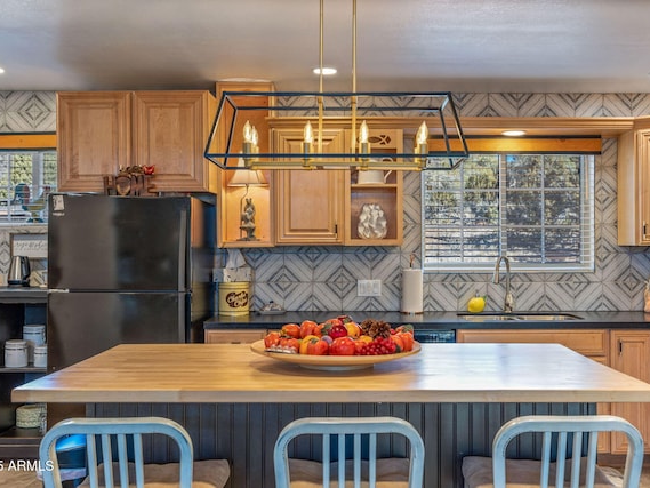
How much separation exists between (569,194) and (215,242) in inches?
106

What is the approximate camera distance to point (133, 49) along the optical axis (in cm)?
354

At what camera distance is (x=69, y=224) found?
369 centimetres

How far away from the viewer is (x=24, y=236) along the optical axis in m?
4.53

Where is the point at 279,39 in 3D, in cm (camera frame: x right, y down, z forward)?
(-25, -114, 333)

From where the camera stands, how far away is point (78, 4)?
2856 mm

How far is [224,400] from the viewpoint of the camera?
6.23 feet

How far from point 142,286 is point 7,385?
4.32 ft

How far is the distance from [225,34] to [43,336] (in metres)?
2.43

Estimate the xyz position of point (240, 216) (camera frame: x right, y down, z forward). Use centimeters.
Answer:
(-60, -20, 428)

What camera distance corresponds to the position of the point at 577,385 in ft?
6.33

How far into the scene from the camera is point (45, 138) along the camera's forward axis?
4.59m

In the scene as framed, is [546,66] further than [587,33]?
Yes

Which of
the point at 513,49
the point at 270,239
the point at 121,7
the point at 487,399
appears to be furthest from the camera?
the point at 270,239

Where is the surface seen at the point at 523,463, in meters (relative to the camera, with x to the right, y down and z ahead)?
(0.68, 0.75, 2.02)

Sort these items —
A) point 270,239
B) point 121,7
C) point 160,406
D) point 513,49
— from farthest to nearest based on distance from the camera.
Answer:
point 270,239, point 513,49, point 121,7, point 160,406

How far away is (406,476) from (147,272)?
226cm

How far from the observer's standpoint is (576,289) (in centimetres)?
440

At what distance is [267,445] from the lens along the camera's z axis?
2.23 m

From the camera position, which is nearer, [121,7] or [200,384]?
[200,384]

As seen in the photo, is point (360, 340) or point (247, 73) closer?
point (360, 340)

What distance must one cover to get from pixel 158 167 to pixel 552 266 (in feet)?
9.70

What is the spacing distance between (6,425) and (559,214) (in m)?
4.20
